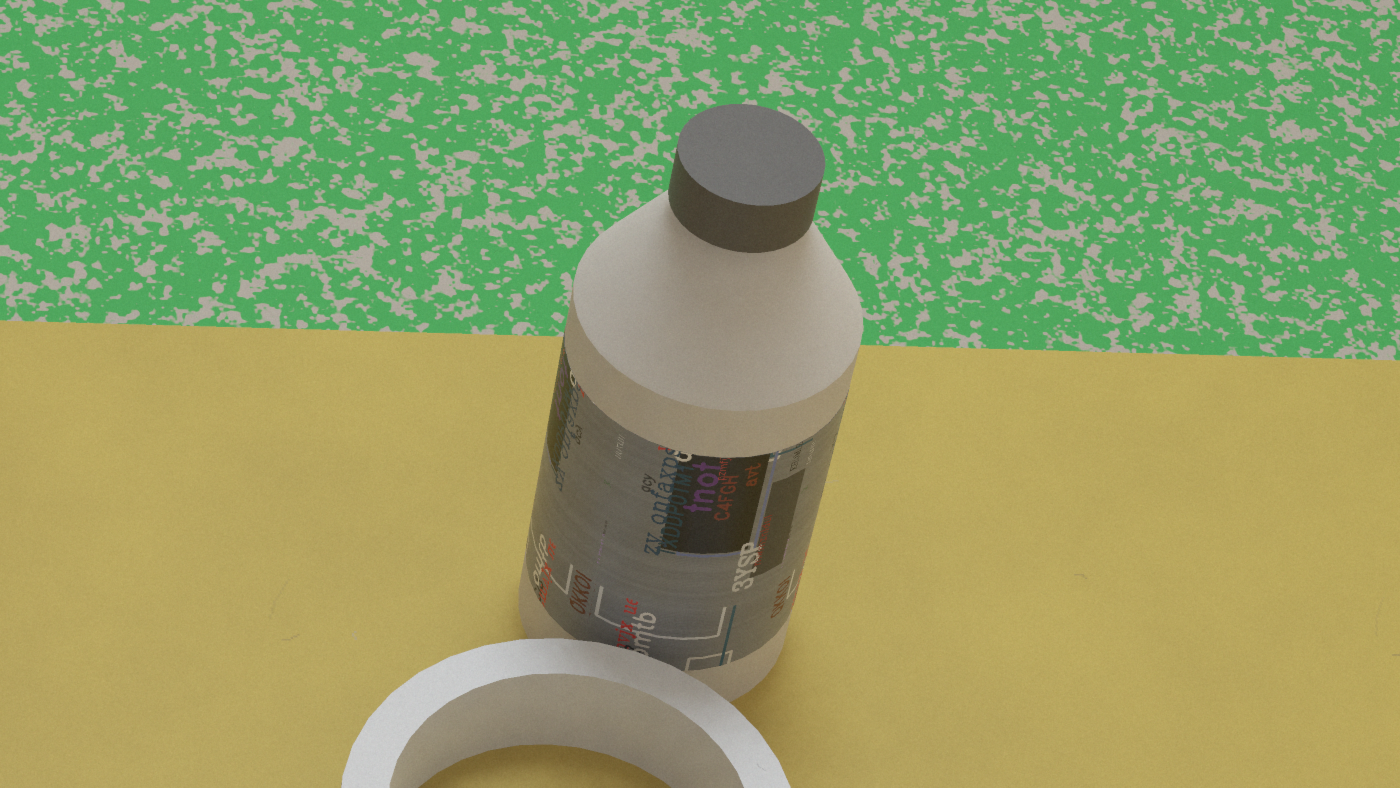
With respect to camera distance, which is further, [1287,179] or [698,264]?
[1287,179]

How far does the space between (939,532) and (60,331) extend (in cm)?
21.0

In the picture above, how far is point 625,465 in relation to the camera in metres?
0.803

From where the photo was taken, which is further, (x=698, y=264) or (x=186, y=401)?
(x=186, y=401)

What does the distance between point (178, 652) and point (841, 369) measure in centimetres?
16.2

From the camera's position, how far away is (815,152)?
2.558 ft

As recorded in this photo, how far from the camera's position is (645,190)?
220.4cm

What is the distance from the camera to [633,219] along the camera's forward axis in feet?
2.623

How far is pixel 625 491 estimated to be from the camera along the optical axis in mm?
808

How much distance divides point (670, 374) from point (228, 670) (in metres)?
0.130

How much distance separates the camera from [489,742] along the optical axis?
837 millimetres

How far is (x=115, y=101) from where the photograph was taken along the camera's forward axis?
2.188 meters

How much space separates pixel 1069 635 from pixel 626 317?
0.158 meters

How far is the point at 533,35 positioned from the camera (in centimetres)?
228.3

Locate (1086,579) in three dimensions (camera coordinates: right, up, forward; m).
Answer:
(0.090, -0.043, 0.902)

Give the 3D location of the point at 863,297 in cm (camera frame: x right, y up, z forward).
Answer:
(9.1, 5.4, 216.9)

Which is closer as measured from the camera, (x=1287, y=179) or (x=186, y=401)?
(x=186, y=401)

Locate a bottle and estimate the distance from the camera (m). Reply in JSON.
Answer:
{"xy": [696, 410], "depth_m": 0.786}
